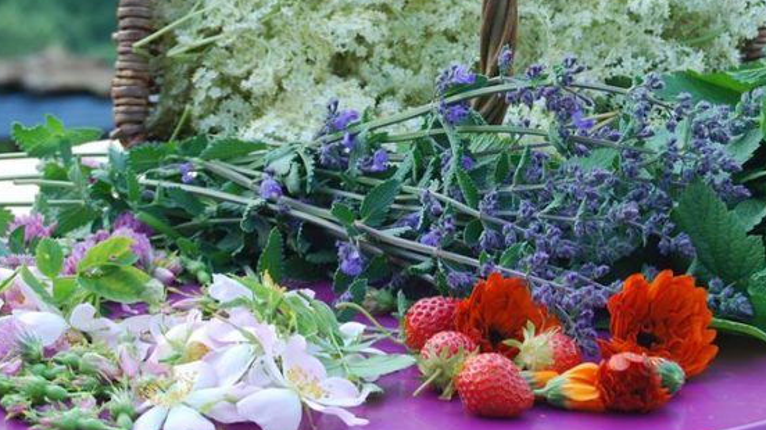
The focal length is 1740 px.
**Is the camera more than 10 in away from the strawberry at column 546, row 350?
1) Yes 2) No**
1)

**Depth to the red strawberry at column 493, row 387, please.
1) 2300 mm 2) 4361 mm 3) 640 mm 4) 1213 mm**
3)

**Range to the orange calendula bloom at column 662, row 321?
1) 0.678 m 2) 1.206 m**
1)

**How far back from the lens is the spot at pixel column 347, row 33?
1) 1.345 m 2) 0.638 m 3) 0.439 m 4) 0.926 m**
4)

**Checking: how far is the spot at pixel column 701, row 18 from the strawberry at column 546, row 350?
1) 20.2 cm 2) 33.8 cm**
2)

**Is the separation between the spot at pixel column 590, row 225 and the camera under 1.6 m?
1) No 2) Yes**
2)

